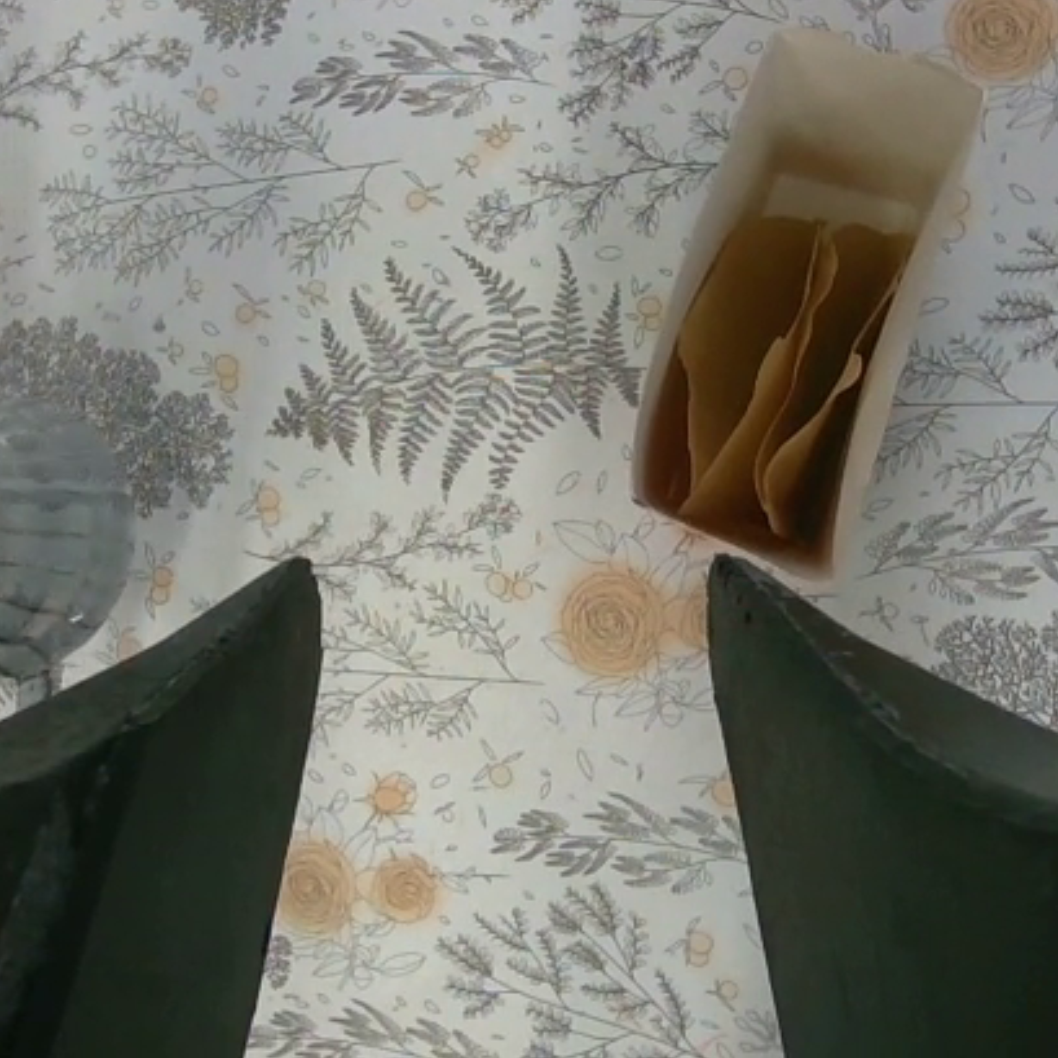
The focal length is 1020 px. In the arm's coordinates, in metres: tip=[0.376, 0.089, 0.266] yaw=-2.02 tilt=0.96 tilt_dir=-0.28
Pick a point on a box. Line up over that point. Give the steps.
Box: at (834, 184)
Spot straight below the gripper: (663, 545)
Offset right in the image ≈ 0.067 m
Offset up in the image ≈ 0.133 m
Image right, in the arm's axes = (cos(yaw), sin(yaw)) = (cos(-2.02), sin(-2.02)) = (-0.434, -0.901)
Image up, in the arm's axes = (-sin(yaw), cos(yaw)) = (0.901, -0.434)
Move = offset right × image right + offset up × image up = 0.067 × (-0.434, -0.901) + 0.133 × (0.901, -0.434) = (0.091, -0.118) m
Target = tip + move = (0.376, 0.089) + (0.091, -0.118) = (0.467, -0.029) m
Distance to move = √(0.091² + (-0.118)²) = 0.149 m
Lined up before moving (within 0.02 m)? 0.149 ≥ 0.02, so no
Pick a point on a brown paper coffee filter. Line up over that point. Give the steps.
Brown paper coffee filter: at (748, 301)
Spot straight below the gripper: (663, 545)
Offset right in the image ≈ 0.035 m
Offset up in the image ≈ 0.076 m
Image right, in the arm's axes = (cos(yaw), sin(yaw)) = (cos(-2.02), sin(-2.02)) = (-0.434, -0.901)
Image up, in the arm's axes = (-sin(yaw), cos(yaw)) = (0.901, -0.434)
Move = offset right × image right + offset up × image up = 0.035 × (-0.434, -0.901) + 0.076 × (0.901, -0.434) = (0.053, -0.065) m
Target = tip + move = (0.376, 0.089) + (0.053, -0.065) = (0.429, 0.024) m
Distance to move = √(0.053² + (-0.065)²) = 0.084 m
Lined up before moving (within 0.02 m)? 0.084 ≥ 0.02, so no
